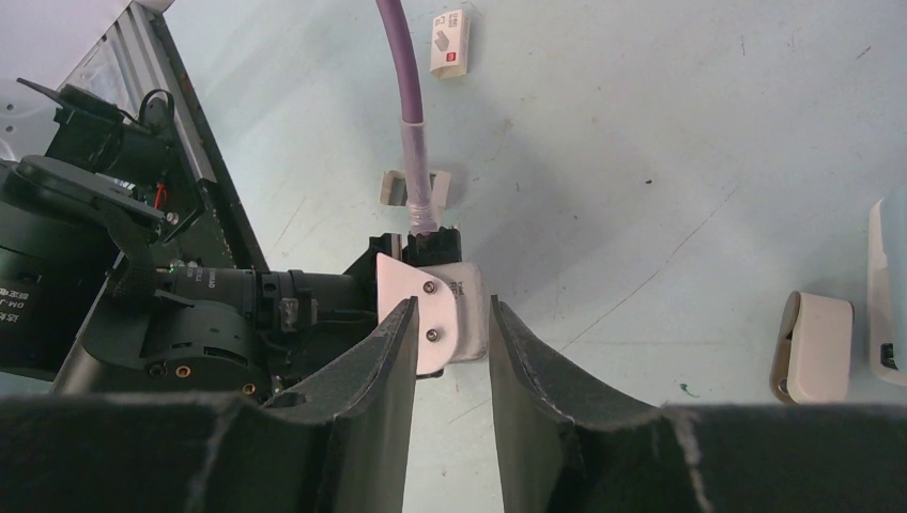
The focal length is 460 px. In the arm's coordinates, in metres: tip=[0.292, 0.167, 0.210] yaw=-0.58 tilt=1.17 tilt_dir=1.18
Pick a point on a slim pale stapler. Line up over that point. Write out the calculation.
Slim pale stapler: pixel (886, 278)
Spot straight below the gripper: (568, 342)
Offset right in the picture ≈ 0.183 m
Offset up in the picture ≈ 0.031 m
Picture right, in the arm's axes = (cos(yaw), sin(yaw)) = (cos(-0.58), sin(-0.58)) = (0.836, -0.548)
Picture up, in the arm's axes = (-sin(yaw), cos(yaw)) = (0.548, 0.836)
Move = offset right × picture right + offset up × picture up = 0.183 × (0.836, -0.548) + 0.031 × (0.548, 0.836) = (0.170, -0.074) m
Goal = tip + move = (0.292, 0.167) + (0.170, -0.074) = (0.462, 0.093) m
Length of the move = √(0.170² + (-0.074)²) = 0.185 m
Lined up to begin with (within 0.02 m)? 0.185 ≥ 0.02, so no
